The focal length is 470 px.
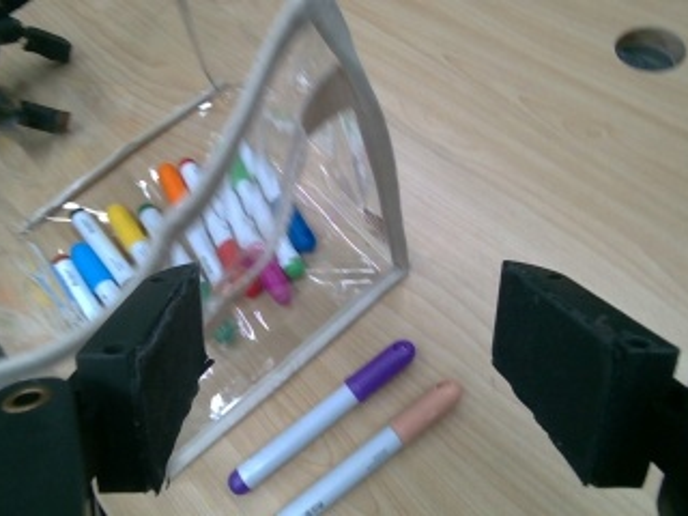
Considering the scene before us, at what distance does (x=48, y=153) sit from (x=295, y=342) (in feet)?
0.96

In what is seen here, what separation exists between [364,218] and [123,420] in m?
0.29

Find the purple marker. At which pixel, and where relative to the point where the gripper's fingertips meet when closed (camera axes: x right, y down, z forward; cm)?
[327, 413], offset (-1.0, 8.5, 16.1)

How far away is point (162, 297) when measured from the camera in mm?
82

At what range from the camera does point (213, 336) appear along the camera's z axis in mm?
312

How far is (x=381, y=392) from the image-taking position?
29.0cm

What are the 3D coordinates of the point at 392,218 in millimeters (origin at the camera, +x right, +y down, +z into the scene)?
(26, -22, 261)

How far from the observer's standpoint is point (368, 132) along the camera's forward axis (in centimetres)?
19.3

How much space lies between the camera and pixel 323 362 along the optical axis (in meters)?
0.30

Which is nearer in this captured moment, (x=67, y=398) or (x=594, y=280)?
(x=67, y=398)

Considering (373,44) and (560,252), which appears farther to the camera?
(373,44)

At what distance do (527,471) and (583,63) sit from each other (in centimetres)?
31.5

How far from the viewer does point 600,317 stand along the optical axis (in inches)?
3.09

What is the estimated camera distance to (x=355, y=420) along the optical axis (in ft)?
0.93

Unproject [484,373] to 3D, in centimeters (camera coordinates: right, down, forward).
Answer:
(8.5, 7.0, 29.1)

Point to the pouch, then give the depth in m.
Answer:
(360,106), 0.179 m

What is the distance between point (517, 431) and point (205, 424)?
0.19 meters

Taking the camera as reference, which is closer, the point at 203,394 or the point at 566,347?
the point at 566,347

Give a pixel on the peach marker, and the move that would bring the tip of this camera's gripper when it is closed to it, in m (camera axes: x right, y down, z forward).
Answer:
(379, 446), offset (0.019, 0.099, 0.152)

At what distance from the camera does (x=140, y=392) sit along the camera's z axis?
66 mm
